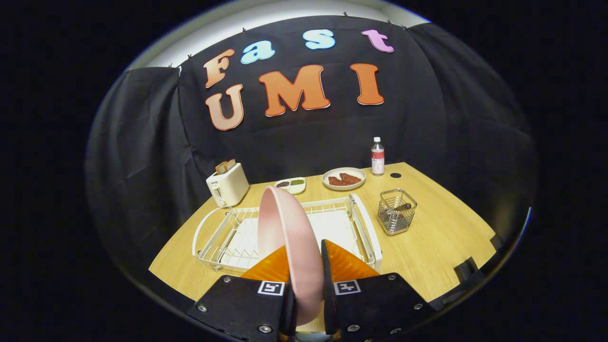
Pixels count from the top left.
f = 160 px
How far is the plate near (289, 237) away from the spot at (394, 268), in centimeters? Use a full sentence. Answer: The spot at (394, 268) lies at a distance from the plate near (289, 237) of about 27.3 centimetres.
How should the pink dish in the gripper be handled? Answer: Grip it firmly but gently, without dropping it
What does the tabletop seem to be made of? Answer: Light-coloured wood
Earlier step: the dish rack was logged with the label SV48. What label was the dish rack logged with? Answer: SV48
does the plate near (289, 237) exceed 20 centimetres in distance from the camera
True or false? Answer: False.
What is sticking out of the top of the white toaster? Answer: Slices of bread
